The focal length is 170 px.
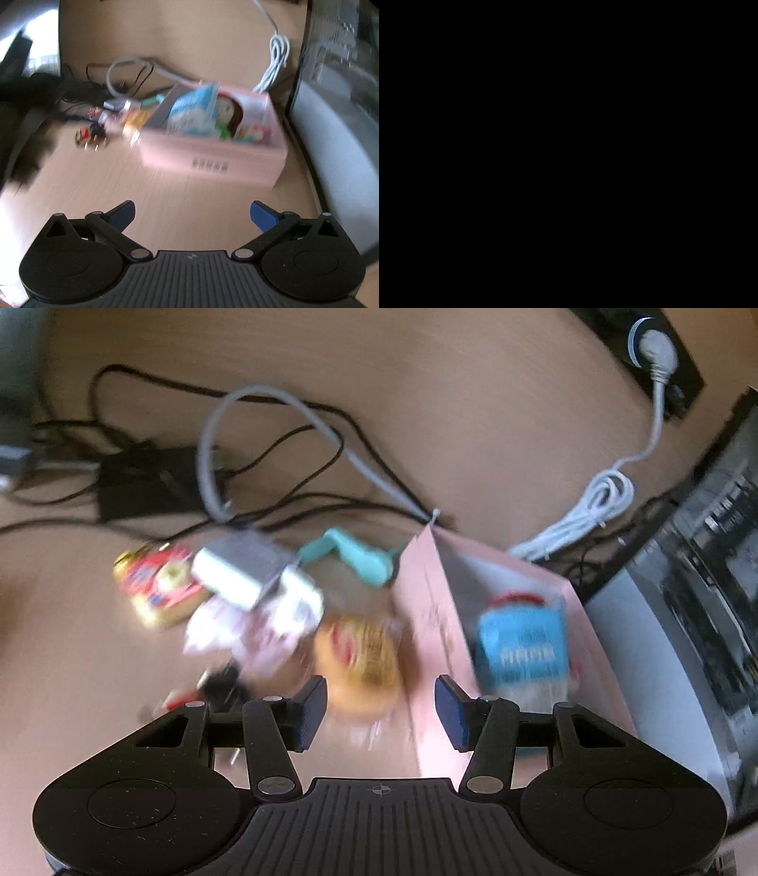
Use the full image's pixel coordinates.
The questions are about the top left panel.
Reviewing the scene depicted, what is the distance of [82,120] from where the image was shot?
14.28 inches

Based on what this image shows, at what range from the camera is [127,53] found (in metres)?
0.400

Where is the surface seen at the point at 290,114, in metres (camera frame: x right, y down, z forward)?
(0.212, -0.101, 0.345)

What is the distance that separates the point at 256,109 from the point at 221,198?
227 millimetres

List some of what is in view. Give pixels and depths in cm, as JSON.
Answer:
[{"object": "brown-haired doll", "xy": [231, 111], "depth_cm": 29.2}, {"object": "pink box", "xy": [213, 152], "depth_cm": 22.1}, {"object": "pink pig toy", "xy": [255, 135], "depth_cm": 28.5}, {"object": "blue packet", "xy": [190, 114], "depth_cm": 24.1}, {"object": "computer case", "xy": [338, 95], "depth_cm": 27.5}]

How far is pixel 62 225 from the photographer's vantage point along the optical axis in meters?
0.063

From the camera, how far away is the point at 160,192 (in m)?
0.236

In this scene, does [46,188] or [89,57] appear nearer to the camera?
[46,188]

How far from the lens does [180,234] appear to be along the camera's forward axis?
0.639ft

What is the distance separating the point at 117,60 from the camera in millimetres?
415

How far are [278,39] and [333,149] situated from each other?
269mm

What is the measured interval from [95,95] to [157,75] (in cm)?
18.4

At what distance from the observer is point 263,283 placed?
1.60 inches

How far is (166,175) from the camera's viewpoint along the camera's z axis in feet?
0.849

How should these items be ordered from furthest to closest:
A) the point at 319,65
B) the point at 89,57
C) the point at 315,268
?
the point at 89,57 > the point at 319,65 > the point at 315,268

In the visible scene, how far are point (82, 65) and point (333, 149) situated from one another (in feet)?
2.205

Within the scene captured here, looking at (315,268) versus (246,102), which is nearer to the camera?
(315,268)

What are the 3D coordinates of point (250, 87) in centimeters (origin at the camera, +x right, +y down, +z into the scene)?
(14.2, -18.5, 41.5)
